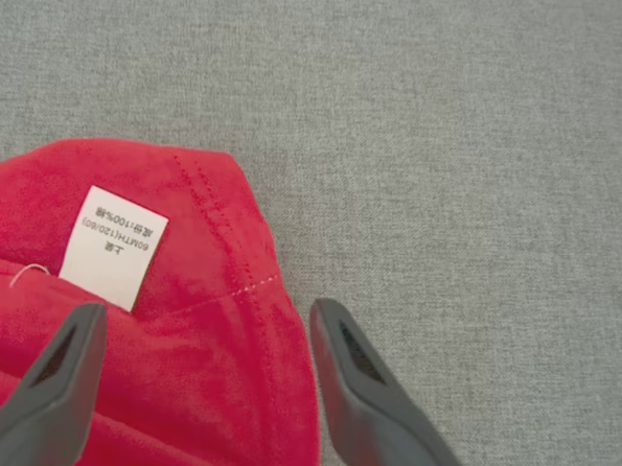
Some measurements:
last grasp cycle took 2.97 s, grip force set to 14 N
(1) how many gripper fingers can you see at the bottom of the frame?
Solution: Two gripper fingers are visible.
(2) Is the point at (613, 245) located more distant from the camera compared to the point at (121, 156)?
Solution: Yes.
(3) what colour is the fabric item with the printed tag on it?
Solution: It's red.
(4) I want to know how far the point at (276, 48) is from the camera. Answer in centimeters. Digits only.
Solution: 20.8
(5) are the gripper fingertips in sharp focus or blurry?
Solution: They look blurry.
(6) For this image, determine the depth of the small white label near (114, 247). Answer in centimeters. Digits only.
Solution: 15.1
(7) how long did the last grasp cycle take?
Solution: 2.97 s
